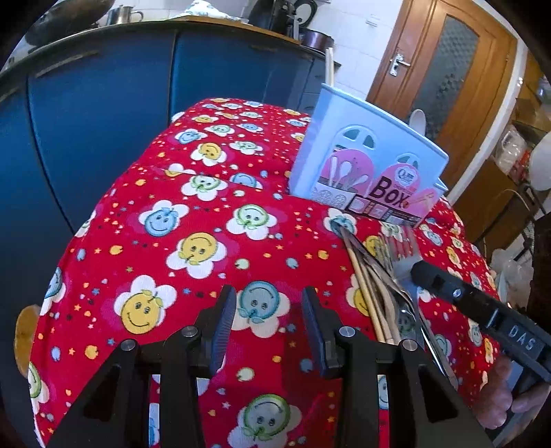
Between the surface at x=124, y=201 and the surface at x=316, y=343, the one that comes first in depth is the surface at x=316, y=343.
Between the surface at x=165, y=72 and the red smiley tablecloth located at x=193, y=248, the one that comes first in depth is the red smiley tablecloth located at x=193, y=248.
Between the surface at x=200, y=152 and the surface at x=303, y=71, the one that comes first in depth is the surface at x=200, y=152.
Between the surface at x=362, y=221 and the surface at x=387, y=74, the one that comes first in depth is the surface at x=362, y=221.
